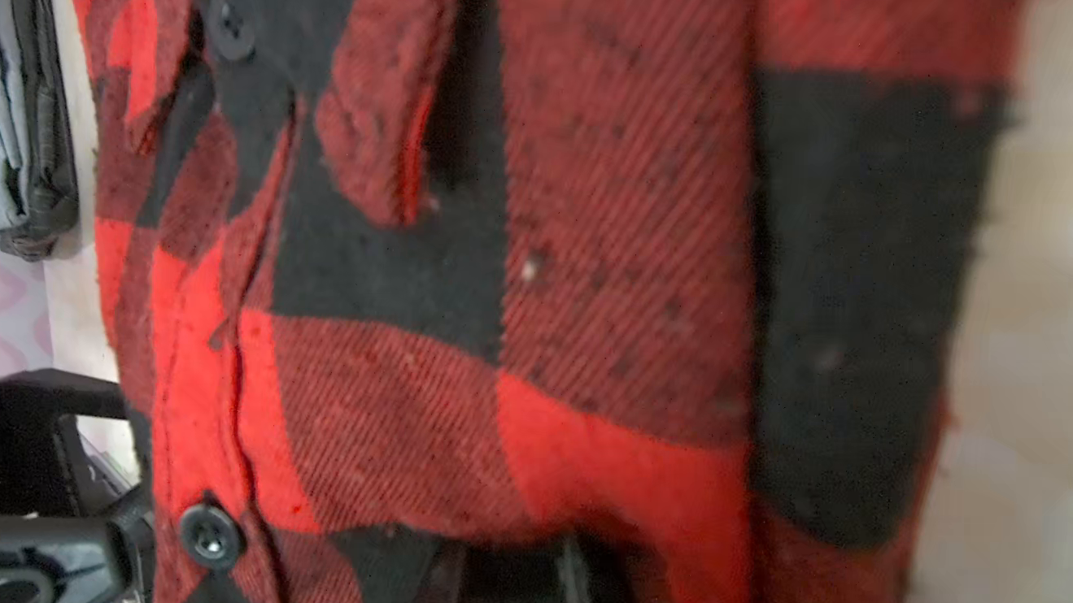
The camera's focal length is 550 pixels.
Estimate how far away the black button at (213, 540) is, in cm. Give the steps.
Physical size ≈ 1.5 cm
Edges: (184, 513), (236, 561)
Size in pixels = √((236 - 184)² + (561 - 513)²) = 71 px
Depth = focal length · physical size / size in pixels = 550 · 1.5 / 71 = 11.6 cm
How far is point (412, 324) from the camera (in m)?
0.076
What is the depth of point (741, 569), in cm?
6.6
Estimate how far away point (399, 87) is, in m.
0.070
